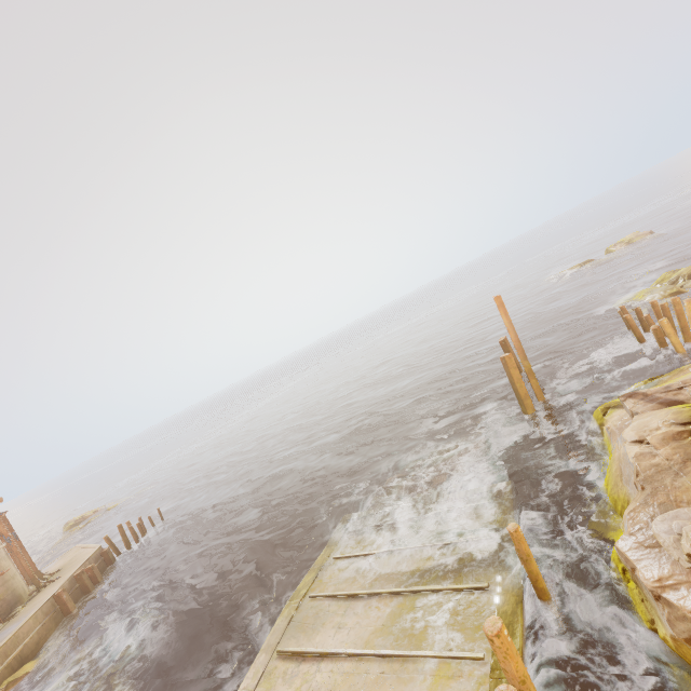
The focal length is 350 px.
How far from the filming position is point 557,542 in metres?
9.53

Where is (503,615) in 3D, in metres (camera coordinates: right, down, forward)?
(3.35, 5.73, 7.32)

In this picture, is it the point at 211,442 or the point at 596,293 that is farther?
the point at 211,442

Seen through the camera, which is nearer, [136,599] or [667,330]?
[667,330]

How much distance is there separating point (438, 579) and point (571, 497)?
509 centimetres

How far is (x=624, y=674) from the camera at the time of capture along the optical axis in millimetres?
6305

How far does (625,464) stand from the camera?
27.8ft

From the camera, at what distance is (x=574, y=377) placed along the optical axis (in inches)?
714

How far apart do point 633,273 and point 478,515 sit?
32.5 m

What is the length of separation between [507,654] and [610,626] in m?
3.93

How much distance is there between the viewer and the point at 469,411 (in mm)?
20562

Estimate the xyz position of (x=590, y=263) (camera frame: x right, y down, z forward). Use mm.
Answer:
(29109, -9703, 41125)

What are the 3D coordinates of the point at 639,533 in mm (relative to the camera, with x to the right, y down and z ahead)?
(5382, 3447, 6320)

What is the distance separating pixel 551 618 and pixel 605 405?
733cm

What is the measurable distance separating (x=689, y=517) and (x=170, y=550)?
88.3 feet

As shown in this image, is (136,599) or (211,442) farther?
(211,442)

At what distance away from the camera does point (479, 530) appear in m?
10.1

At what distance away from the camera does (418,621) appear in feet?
26.9

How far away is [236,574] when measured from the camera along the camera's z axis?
16000 millimetres

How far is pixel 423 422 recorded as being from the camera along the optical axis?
22438 mm

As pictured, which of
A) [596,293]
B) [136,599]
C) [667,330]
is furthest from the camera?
[596,293]

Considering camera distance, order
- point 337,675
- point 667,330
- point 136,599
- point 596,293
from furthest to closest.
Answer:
point 596,293
point 136,599
point 667,330
point 337,675

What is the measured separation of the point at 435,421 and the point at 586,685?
1534 centimetres
